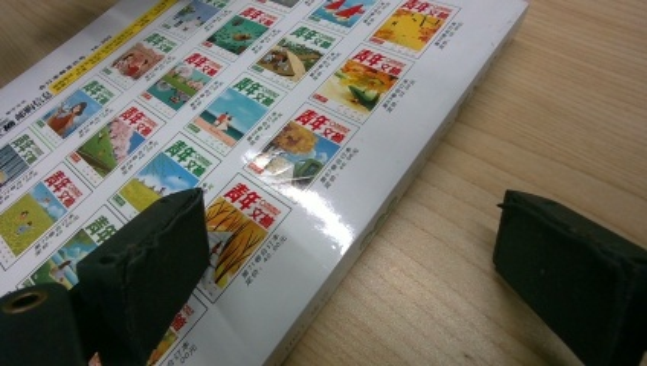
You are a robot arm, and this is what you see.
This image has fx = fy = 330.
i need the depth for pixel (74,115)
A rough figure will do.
14 cm
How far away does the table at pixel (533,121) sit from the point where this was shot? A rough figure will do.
12 cm
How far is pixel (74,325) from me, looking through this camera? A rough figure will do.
5 cm
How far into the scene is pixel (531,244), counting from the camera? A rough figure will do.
7 cm
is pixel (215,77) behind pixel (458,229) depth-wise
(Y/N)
Y
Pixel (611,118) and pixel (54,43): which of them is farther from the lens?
Pixel (54,43)
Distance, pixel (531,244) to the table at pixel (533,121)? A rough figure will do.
7 cm
